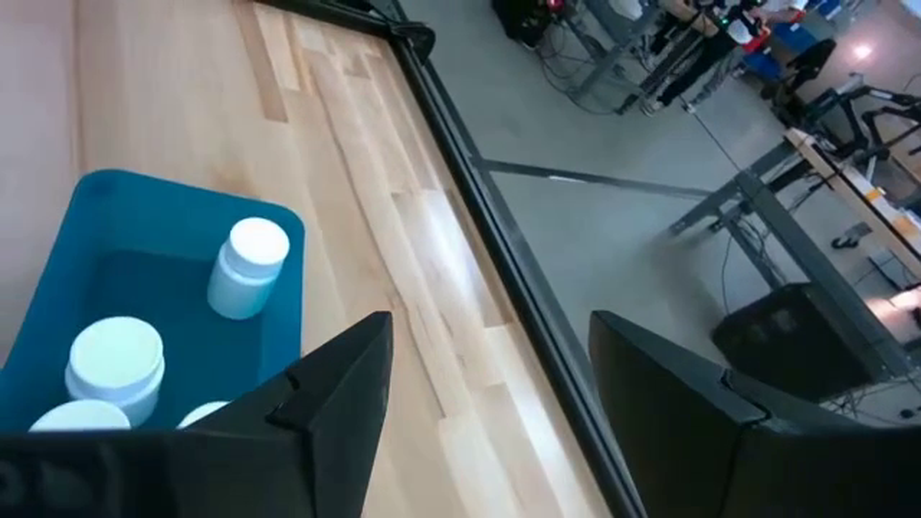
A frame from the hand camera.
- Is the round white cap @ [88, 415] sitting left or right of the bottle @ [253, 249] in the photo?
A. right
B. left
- B
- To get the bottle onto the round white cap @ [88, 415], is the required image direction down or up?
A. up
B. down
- B
